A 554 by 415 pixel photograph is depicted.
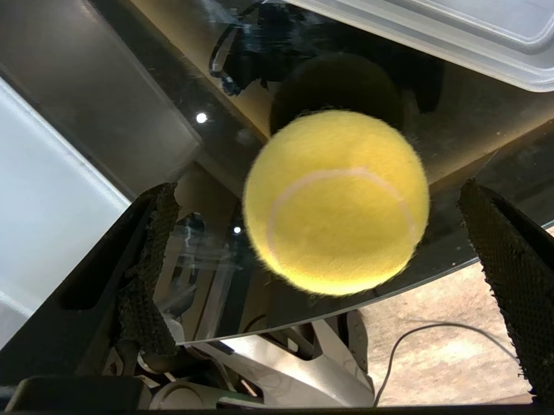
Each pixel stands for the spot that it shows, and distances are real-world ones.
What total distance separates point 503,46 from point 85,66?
0.522 ft

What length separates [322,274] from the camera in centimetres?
11.8

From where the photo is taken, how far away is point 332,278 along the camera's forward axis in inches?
4.67

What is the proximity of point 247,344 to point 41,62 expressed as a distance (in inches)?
21.35

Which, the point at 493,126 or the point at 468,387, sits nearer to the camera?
the point at 493,126

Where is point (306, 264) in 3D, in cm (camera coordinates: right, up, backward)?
(0.9, -1.8, -11.8)

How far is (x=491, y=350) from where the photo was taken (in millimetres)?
914

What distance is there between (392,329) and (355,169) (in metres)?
0.89

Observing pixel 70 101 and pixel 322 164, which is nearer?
pixel 322 164

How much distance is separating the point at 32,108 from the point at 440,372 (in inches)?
44.40

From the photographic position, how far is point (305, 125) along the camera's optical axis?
0.404 feet

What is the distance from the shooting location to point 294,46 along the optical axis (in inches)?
5.53

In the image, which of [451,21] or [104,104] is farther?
[104,104]

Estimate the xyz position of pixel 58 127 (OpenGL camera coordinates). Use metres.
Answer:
(-0.100, 0.036, -0.171)

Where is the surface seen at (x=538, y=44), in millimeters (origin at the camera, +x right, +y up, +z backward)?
(87, 54, -120)

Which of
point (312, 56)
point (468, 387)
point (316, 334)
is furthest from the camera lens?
point (468, 387)

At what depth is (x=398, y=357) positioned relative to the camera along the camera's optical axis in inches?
38.51

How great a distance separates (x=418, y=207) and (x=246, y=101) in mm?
84

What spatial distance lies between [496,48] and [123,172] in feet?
0.54

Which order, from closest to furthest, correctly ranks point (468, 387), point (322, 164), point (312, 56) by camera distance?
1. point (322, 164)
2. point (312, 56)
3. point (468, 387)

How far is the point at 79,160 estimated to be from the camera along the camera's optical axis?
0.18 metres

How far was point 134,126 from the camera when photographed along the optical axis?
17.1cm

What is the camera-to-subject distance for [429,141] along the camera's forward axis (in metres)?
0.16
